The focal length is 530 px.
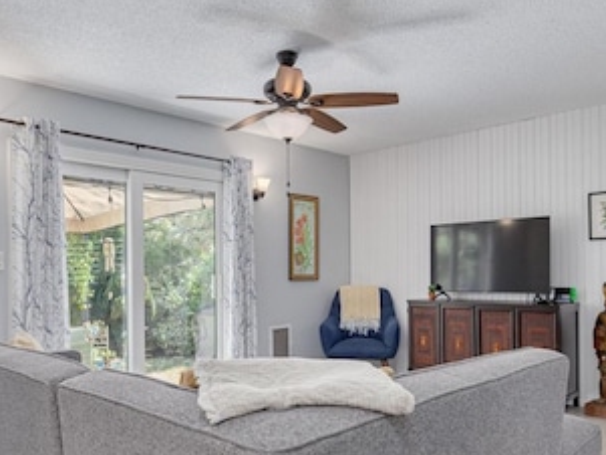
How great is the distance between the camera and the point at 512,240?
4.52 metres

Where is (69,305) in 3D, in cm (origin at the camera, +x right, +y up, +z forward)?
(-171, -58, 383)

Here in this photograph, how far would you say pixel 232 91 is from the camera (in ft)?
13.0

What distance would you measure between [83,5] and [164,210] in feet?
6.63

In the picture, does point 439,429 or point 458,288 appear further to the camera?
point 458,288

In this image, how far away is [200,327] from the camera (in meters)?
4.67

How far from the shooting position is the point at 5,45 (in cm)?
316

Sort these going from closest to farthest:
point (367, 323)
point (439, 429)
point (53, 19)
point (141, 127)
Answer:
1. point (439, 429)
2. point (53, 19)
3. point (141, 127)
4. point (367, 323)

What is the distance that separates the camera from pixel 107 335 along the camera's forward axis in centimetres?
401

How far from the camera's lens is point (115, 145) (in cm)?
416

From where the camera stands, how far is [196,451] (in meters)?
0.97

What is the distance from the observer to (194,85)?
383 cm

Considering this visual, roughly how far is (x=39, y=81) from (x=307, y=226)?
2747 millimetres

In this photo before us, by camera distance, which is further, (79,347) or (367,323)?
(367,323)

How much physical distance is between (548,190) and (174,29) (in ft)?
10.9

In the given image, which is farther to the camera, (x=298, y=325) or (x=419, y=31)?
(x=298, y=325)

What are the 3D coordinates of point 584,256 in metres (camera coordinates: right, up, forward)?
(2.31, -0.26, 4.36)

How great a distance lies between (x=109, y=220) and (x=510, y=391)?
3424mm

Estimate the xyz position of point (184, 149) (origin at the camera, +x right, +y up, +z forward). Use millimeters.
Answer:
(-1009, 632, 4571)

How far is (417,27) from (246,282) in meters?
2.58

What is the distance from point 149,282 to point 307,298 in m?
1.73

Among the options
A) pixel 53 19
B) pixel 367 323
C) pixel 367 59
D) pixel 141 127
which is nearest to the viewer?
pixel 53 19

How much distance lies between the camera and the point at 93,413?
1.24m
